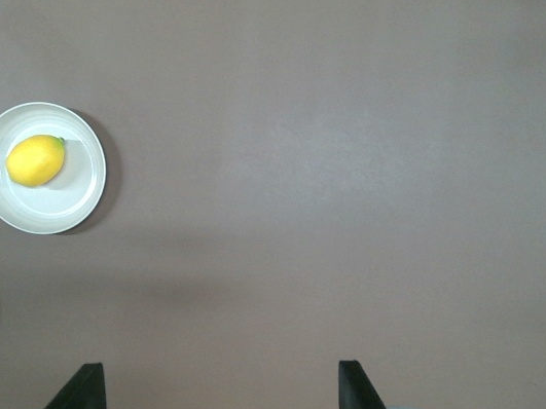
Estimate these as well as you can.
1. Hooking the lemon near 35,159 and towing it rightward across the picture would take it which way, away from the centre or toward the centre?
toward the centre
2. Which would need a bigger patch of clear table to be put down, the lemon near 35,159 or the plate near 51,208?
the plate
3. To push the plate near 51,208 off the farther of the photo's left and right edges, which side of it do I poke, right or left?
left
4. Would a sleeve tailored to the lemon near 35,159 be too loose on the plate near 51,208?
no
